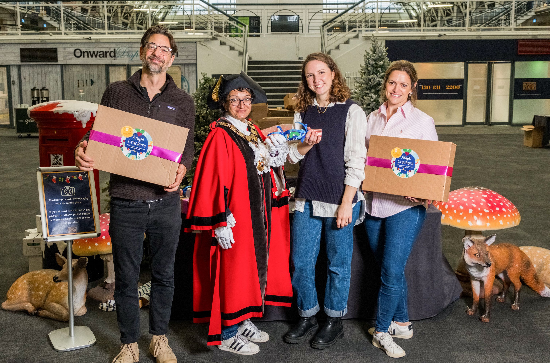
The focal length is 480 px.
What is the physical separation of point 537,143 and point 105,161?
39.9ft

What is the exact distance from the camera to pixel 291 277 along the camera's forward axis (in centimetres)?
301

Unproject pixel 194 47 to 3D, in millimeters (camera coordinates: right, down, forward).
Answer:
(-2603, -4357, 15719)

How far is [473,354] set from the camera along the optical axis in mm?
2900

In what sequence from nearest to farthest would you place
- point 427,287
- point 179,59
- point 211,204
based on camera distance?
point 211,204 < point 427,287 < point 179,59

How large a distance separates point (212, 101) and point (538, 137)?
37.9 ft

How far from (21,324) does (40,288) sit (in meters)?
0.27

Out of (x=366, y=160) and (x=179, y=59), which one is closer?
(x=366, y=160)

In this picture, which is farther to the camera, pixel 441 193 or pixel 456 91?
pixel 456 91

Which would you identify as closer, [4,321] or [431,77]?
[4,321]

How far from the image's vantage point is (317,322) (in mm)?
3203

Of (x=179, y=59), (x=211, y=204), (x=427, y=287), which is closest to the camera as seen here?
(x=211, y=204)

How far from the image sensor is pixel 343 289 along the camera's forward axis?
2850 mm

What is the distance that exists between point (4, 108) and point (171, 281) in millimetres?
17715

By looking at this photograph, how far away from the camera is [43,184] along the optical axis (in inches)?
116

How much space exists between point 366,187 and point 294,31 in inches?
607

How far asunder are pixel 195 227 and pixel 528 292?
2778 millimetres

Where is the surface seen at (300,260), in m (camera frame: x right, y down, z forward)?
(0.15, 0.47, 2.86)

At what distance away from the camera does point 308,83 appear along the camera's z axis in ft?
8.87

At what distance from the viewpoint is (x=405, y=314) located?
304cm

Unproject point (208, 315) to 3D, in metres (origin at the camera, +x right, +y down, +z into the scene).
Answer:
(-0.40, 0.80, 2.91)

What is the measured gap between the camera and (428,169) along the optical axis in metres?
2.64

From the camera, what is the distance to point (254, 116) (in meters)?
6.78
